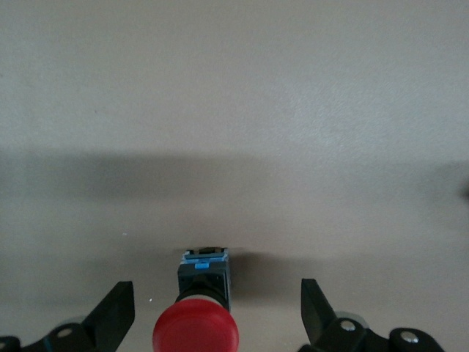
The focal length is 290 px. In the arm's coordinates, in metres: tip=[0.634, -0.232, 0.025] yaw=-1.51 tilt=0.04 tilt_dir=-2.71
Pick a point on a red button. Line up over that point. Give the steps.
Red button: pixel (194, 325)
Going straight down, the gripper lands at: (218, 286)
Error right in the image ≈ -0.009 m
Error up in the image ≈ 0.002 m
Image right, in the arm's axes = (cos(yaw), sin(yaw)) = (cos(-1.51), sin(-1.51)) = (0.061, -0.998)
Image up, in the arm's axes = (-sin(yaw), cos(yaw)) = (0.998, 0.061)
Move = error right × image right + error up × image up = -0.009 × (0.061, -0.998) + 0.002 × (0.998, 0.061) = (0.001, 0.009) m
New position = tip + move = (0.634, -0.232) + (0.001, 0.009) = (0.635, -0.223) m
Length of the move = √(0.001² + 0.009²) = 0.009 m
Lined up already (within 0.02 m)? 0.009 < 0.02, so yes
